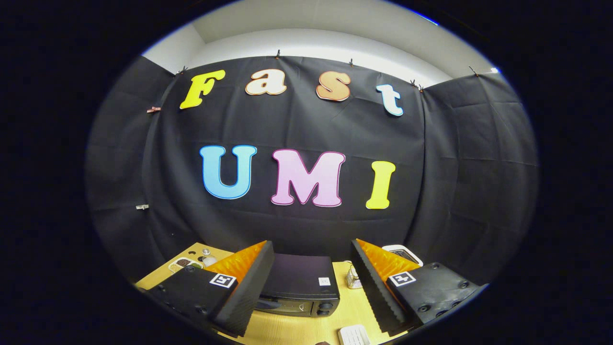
* **the spot at x=187, y=235 camera distance:** 0.759 m
* **Euclidean the spot at x=322, y=173–the spot at x=261, y=201:** 0.373 m
* **true distance the spot at x=236, y=246 to the spot at x=187, y=235:** 0.404 m
